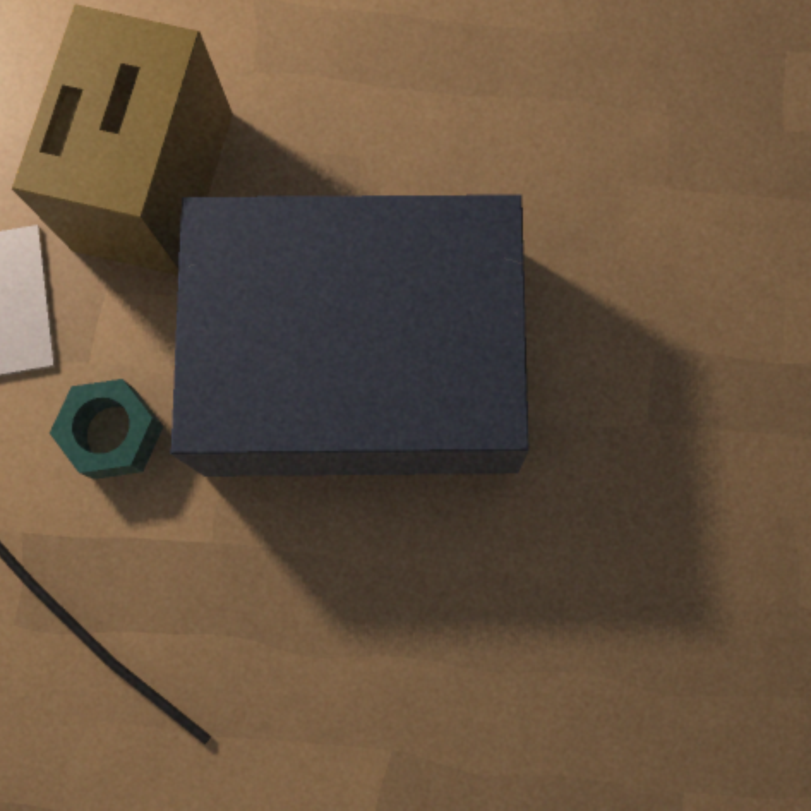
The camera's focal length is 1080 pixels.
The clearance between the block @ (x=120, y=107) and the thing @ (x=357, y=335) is 0.4 in.
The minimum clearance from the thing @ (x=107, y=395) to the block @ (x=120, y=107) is 2.2 in.
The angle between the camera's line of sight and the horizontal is 78°.
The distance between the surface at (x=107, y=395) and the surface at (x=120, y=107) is 4.8 in.
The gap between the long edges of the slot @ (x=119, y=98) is 0.3 in.
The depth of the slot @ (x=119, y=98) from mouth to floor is 0.6 in.
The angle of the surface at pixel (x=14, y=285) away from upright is 90°.
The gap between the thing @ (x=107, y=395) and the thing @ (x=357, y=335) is 0.8 in.
